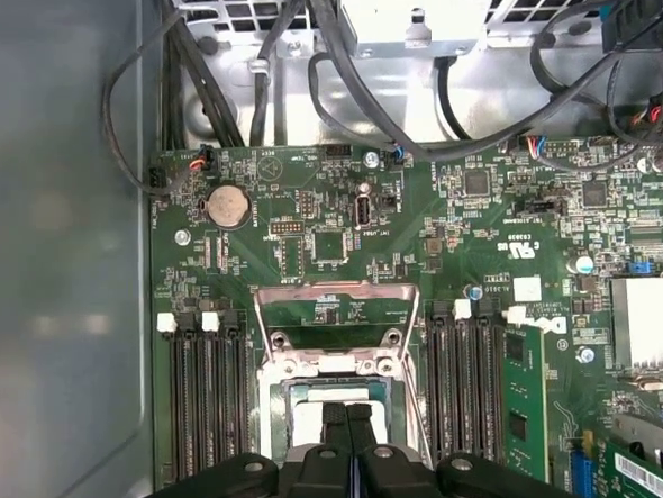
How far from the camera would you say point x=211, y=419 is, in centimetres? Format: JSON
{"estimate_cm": 21.4}

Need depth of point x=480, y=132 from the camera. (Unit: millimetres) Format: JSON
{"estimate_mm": 236}

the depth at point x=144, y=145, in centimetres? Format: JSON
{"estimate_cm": 21.7}

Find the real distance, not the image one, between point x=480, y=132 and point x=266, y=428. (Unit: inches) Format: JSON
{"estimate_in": 7.3}

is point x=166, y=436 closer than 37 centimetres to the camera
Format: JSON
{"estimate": true}

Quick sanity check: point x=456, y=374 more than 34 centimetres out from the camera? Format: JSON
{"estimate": false}

